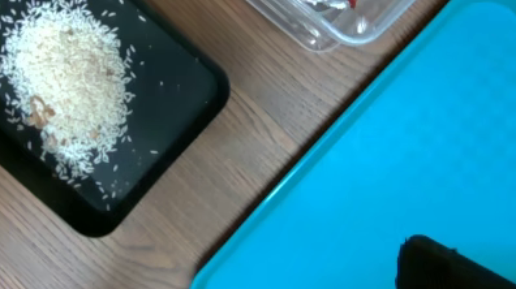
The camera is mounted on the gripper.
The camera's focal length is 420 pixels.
Along the tool axis, the teal tray at pixel <461, 159> sits beyond the tool tip by 246 mm.
To grasp the teal tray at pixel <461, 159>, the jaws have to slide right.
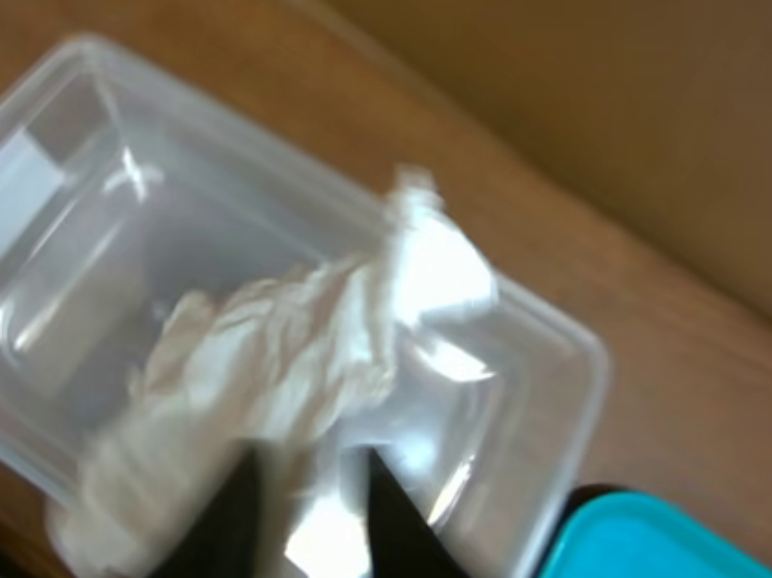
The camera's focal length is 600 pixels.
Along the tool axis, the teal tray at pixel <631, 543> sits beyond the tool tip by 170 mm.
To grasp the teal tray at pixel <631, 543>, the jaws have to slide right.
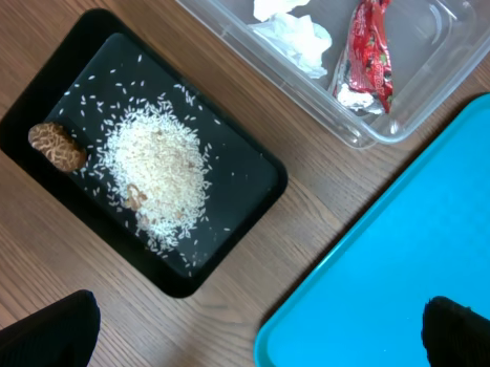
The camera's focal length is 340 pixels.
Along the tool axis, the teal tray at pixel <474, 234> sits beyond the tool tip by 246 mm.
To grasp the teal tray at pixel <474, 234>, the jaws have to slide right.
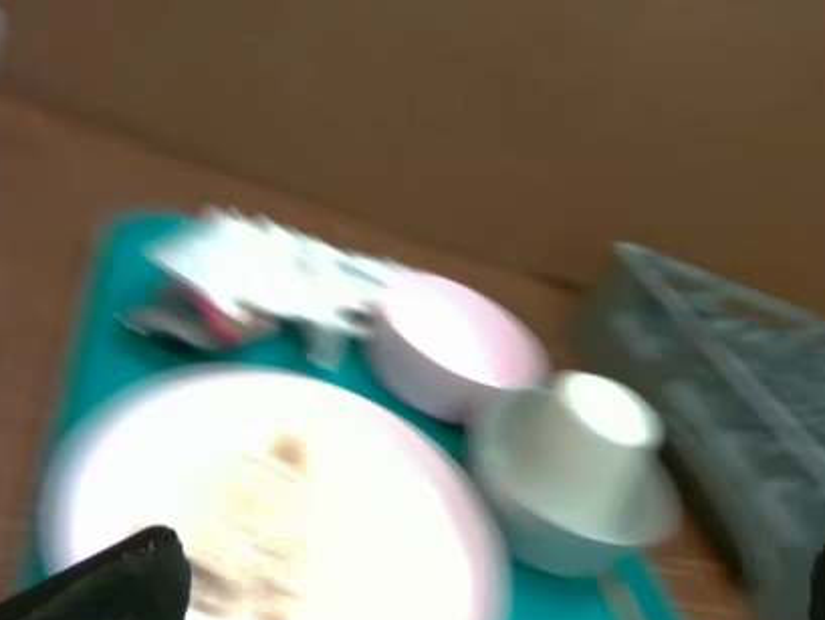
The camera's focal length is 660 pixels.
Along the tool axis, the dish rack at pixel <807, 487> sits beyond the tool tip by 267 mm.
To grasp the white plate at pixel <404, 610>, the jaws have to slide left.
